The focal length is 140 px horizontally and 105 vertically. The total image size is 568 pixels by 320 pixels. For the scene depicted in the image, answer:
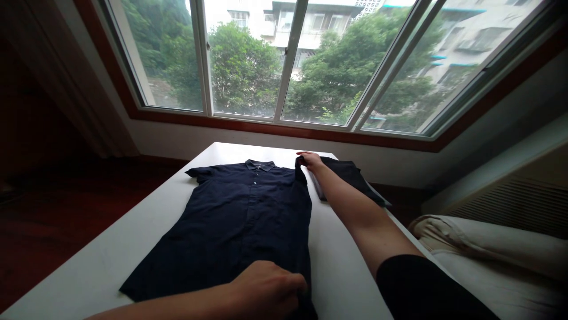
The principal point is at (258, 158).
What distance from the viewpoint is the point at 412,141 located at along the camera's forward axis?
1.40 metres

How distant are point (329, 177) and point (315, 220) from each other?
0.700 ft

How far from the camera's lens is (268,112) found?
7.60 meters

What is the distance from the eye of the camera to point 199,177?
61.7 cm

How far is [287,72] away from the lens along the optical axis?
1094 mm

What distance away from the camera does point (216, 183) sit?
0.60 m

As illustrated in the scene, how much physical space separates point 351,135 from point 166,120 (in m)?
2.10

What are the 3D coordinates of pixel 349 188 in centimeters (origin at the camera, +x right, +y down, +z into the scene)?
(22.6, 9.8, 34.5)

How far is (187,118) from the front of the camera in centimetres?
151.2

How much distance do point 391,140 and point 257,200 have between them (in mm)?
1699

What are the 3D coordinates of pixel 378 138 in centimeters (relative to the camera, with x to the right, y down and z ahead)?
(125.0, -28.3, 144.7)

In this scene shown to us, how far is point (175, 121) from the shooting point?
63.54 inches

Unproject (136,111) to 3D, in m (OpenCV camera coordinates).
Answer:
(-1.344, -0.695, 1.506)

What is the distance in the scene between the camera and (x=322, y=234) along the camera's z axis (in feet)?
1.39

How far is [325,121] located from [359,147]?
608.0 cm

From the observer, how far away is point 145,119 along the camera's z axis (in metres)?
1.62
